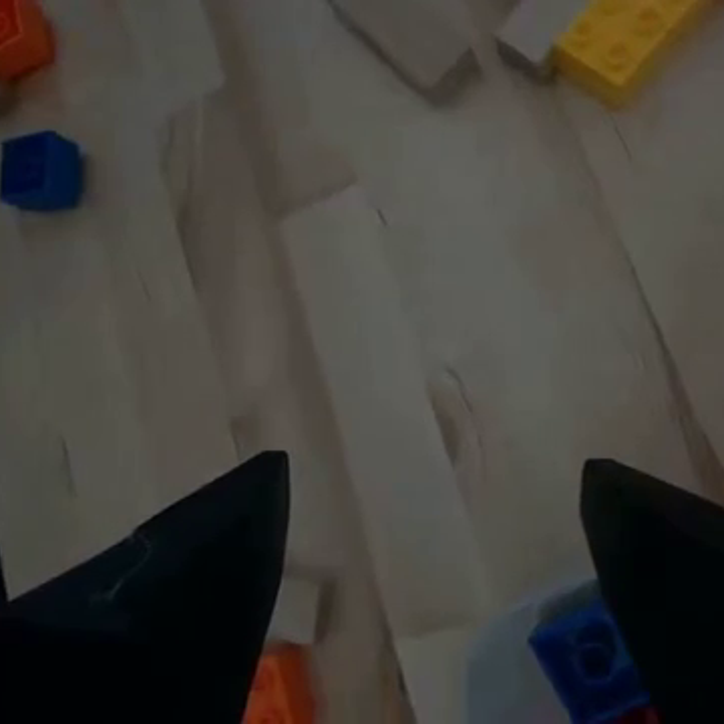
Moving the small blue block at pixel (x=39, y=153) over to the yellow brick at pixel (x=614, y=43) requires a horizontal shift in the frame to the right.
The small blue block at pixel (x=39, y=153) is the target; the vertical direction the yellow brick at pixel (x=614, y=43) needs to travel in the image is down.
